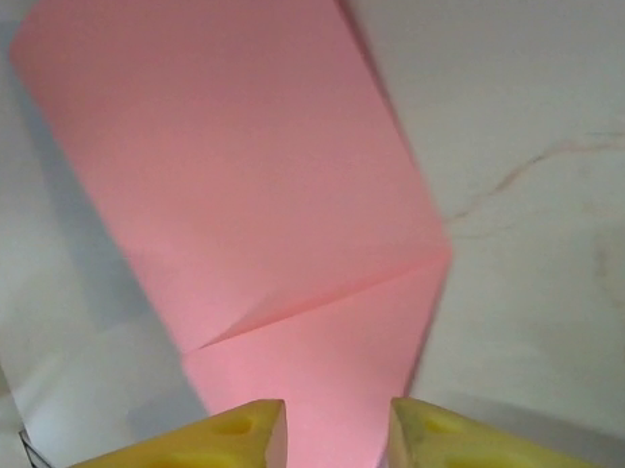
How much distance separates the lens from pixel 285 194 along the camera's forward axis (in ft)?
0.443

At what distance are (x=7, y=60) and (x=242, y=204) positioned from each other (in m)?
0.193

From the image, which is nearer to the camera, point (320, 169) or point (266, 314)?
point (320, 169)

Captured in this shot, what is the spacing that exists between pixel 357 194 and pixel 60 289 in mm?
266

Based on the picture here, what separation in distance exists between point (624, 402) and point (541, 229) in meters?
0.032

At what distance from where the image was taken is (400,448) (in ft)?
0.263

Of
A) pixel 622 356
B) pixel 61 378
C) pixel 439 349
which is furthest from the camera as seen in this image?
pixel 61 378

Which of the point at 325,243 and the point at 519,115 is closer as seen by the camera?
the point at 519,115

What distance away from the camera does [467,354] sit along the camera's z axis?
0.354 feet

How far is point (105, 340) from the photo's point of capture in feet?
0.946

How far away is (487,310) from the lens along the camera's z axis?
0.331 ft

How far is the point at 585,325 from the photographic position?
8.7 centimetres

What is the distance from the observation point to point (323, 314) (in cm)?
13.9

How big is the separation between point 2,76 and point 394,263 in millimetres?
262

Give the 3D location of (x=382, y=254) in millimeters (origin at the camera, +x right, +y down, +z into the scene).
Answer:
(16, 4, 117)

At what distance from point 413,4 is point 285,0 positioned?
3.4cm

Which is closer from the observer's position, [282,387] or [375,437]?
[375,437]

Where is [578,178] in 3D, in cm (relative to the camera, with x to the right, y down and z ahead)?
(4.2, -0.9, 8.1)

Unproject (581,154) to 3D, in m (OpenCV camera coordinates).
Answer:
(0.041, -0.012, 0.080)

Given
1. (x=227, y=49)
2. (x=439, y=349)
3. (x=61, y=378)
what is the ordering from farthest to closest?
(x=61, y=378), (x=227, y=49), (x=439, y=349)

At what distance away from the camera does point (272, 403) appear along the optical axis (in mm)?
87

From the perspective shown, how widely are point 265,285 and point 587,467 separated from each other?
0.101 m

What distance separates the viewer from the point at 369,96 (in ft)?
0.350
